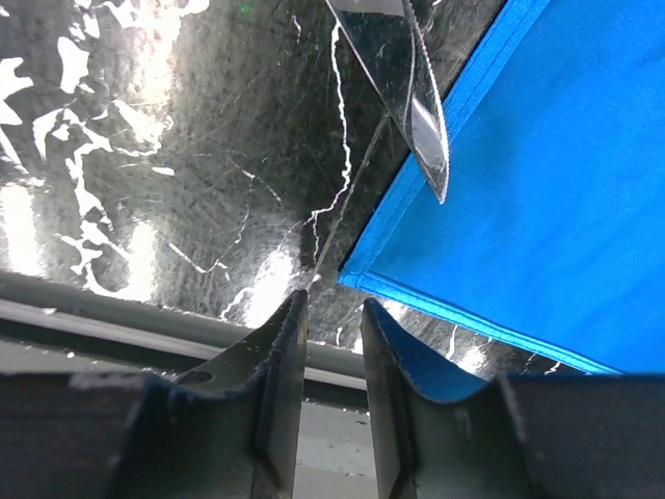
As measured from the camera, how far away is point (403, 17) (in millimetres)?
99

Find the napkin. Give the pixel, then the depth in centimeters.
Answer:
(562,208), 13.6 centimeters

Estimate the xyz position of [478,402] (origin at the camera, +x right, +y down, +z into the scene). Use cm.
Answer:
(1.3, 1.4, 3.8)

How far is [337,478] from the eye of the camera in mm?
252

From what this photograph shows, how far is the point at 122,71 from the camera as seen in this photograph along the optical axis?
4.35 inches

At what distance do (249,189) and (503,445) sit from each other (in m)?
0.114

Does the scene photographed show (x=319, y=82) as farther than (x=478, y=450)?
Yes

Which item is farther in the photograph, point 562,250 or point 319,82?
point 562,250

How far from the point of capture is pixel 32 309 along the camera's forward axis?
0.173m

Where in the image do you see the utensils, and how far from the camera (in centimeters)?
(406, 94), 11.0 centimeters

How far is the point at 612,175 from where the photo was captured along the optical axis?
0.421 feet

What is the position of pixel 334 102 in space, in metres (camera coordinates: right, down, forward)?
(-0.001, -0.043, 0.116)

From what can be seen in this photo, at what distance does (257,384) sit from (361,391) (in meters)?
0.147

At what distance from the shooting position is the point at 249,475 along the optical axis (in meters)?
0.065

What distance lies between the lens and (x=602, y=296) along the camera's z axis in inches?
6.33

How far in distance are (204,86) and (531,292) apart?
138mm

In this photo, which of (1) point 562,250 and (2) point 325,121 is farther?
(1) point 562,250

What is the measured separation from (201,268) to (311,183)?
0.056 metres

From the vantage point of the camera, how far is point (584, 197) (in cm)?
13.3
